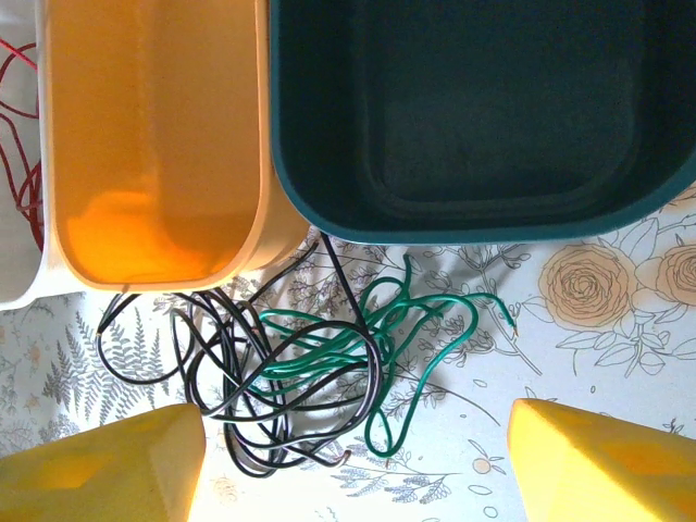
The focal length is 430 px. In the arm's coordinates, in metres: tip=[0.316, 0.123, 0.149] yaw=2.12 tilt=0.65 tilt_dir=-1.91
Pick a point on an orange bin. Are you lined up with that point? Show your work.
Orange bin: pixel (152, 218)
Going straight down, the gripper lands at: (469, 342)
Gap right in the picture ≈ -0.220 m
Gap up in the picture ≈ 0.079 m
Picture right, in the arm's axes = (cos(yaw), sin(yaw)) = (cos(2.12), sin(2.12)) = (-0.522, 0.853)
Picture up, in the arm's axes = (-sin(yaw), cos(yaw)) = (-0.853, -0.522)
Move = gap right * picture right + gap up * picture up = -0.220 * (-0.522, 0.853) + 0.079 * (-0.853, -0.522) = (0.047, -0.229) m
Goal = tip + move = (0.316, 0.123) + (0.047, -0.229) = (0.363, -0.106) m
Length of the move = sqrt(0.047^2 + (-0.229)^2) = 0.234 m
Lined up (within 0.02 m)? 0.234 >= 0.02, so no
